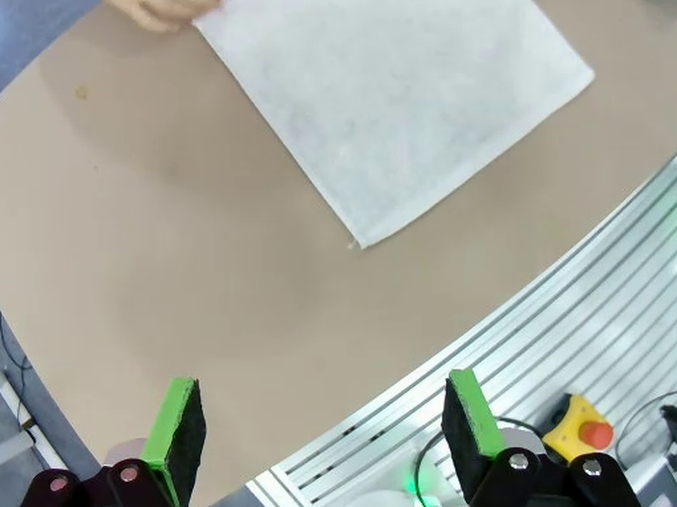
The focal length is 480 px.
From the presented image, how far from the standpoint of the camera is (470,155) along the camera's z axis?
0.505 m

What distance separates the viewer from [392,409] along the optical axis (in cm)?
64.1

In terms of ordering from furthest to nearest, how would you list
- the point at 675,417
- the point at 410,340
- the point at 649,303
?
the point at 649,303, the point at 675,417, the point at 410,340

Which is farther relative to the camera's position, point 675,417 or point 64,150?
point 675,417

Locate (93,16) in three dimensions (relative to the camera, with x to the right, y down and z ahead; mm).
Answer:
(-313, -307, 515)

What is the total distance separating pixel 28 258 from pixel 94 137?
171 millimetres

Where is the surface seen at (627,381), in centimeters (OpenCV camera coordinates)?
(44.7, 19.5, 63.6)

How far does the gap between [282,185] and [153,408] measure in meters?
0.292

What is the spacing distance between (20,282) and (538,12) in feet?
2.361

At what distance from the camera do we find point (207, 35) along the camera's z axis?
20.12 inches

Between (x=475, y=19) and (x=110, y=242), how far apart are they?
0.496m

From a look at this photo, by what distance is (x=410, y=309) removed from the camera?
0.505 metres

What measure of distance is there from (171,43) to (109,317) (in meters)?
0.331

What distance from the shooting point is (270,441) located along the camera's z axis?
1.657ft

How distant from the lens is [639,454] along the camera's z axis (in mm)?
634

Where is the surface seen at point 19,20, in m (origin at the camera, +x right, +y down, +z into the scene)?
(-1.216, -0.903, 1.411)

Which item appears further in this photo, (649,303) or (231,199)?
(649,303)

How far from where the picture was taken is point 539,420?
63.8 centimetres

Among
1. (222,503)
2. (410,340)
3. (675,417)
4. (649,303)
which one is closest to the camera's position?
(410,340)

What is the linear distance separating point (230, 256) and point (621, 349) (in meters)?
0.579

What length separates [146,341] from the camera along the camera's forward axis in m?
0.508

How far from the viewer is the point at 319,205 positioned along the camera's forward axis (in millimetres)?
508

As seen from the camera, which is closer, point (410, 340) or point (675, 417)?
point (410, 340)
